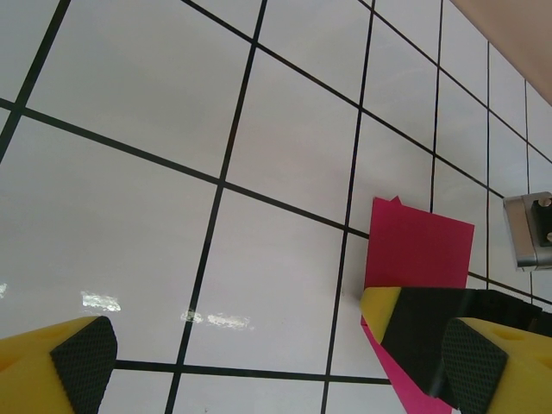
Operator: I'd like the distance from the camera to the spot at pixel (358, 82). Report lengths in millimetres.
Robot: about 275 mm
Operator: Is the spot at pixel (538, 84) or the spot at pixel (551, 205) the nearer one?
Robot: the spot at pixel (551, 205)
Operator: Quick one: depth of the spot at pixel (299, 105)? Report lengths in millimetres.
Robot: about 237 mm
Operator: Identify the one closer to the camera: the spot at pixel (187, 110) or the spot at pixel (38, 300).
Robot: the spot at pixel (38, 300)
Operator: Give an estimate of the distance between the spot at pixel (550, 328) and the spot at pixel (187, 110). Report lengths in millimetres.
Robot: about 204 mm
Operator: Determine the distance from the spot at pixel (538, 84) to the spot at pixel (38, 300). Report lengths in millimetres.
Robot: about 634 mm
Operator: Is the spot at pixel (550, 328) out past 250 mm from the camera? (yes/no)
Robot: no
